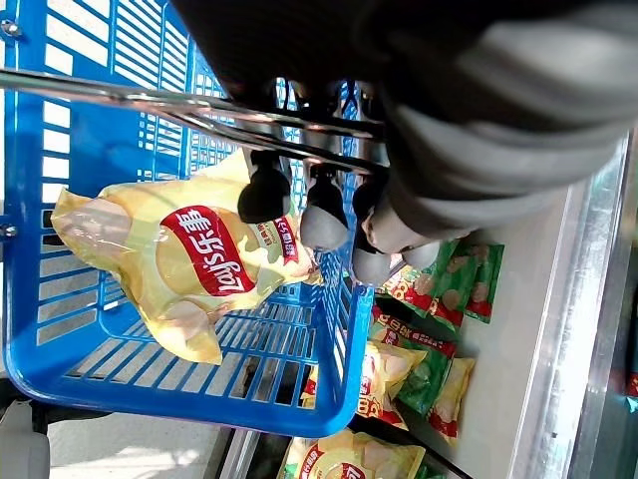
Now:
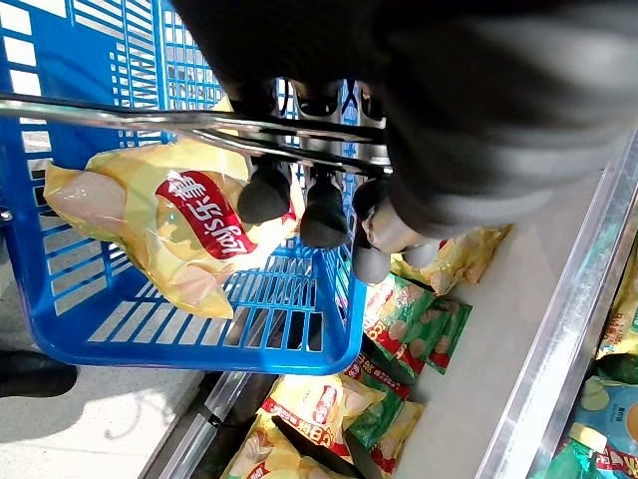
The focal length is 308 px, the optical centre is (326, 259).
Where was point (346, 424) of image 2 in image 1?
[392, 391]
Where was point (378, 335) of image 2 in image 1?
[404, 294]
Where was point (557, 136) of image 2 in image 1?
on the gripper
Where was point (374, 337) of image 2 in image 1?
[400, 297]
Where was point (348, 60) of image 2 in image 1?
on the gripper
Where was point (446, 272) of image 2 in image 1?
hidden
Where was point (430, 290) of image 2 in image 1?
hidden
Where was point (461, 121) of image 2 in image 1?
on the gripper
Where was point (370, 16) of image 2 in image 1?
on the gripper
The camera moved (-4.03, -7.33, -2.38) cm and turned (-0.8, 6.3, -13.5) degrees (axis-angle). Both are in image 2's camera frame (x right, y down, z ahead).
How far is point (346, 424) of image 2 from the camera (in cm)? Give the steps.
In image 1: (392, 391)
Lens distortion: small
Without the rotation = (392, 391) rotated by (0.8, -6.3, 13.5) degrees = (326, 392)
Shift in y = 392 − 424 = -32 px
Pixels from centre = 392 − 259 = 133 px
Depth = (focal length × move down − pixels from centre × move ahead) ÷ shift = (308 × (-7.33) − 133 × (-2.38)) ÷ (-32) = (-2257.64 − (-316.54)) ÷ (-32) = -1941.1 ÷ (-32) = 60.7 cm
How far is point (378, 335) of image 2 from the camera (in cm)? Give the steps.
In image 1: (404, 294)
Lens distortion: small
Without the rotation = (404, 294) rotated by (0.8, -6.3, 13.5) degrees = (359, 302)
Shift in y = 302 − 335 = -33 px
Pixels from centre = 302 − 259 = 43 px
Depth = (focal length × move down − pixels from centre × move ahead) ÷ shift = (308 × (-7.33) − 43 × (-2.38)) ÷ (-33) = (-2257.64 − (-102.34)) ÷ (-33) = -2155.3 ÷ (-33) = 65.3 cm
